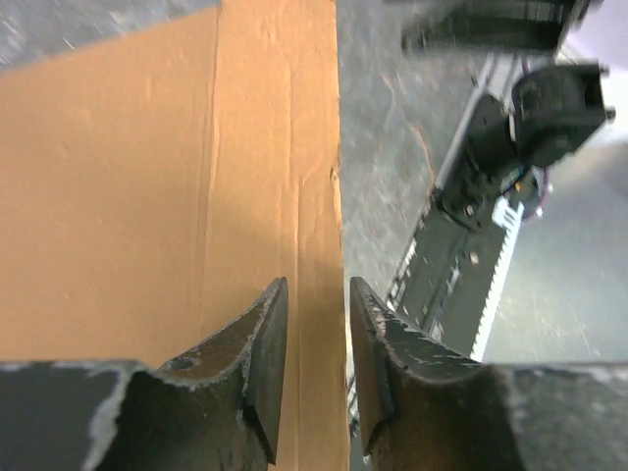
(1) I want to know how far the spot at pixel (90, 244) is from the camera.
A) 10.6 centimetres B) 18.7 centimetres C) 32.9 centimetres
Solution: B
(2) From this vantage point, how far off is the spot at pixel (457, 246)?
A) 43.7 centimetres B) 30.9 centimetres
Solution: A
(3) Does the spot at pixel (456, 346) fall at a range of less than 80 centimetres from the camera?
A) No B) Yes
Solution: B
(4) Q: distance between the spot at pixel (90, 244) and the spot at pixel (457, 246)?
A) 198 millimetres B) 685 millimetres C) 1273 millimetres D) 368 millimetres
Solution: D
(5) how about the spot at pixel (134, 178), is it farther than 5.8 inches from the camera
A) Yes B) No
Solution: A
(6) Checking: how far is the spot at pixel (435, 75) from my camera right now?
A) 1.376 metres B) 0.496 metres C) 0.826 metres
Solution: B
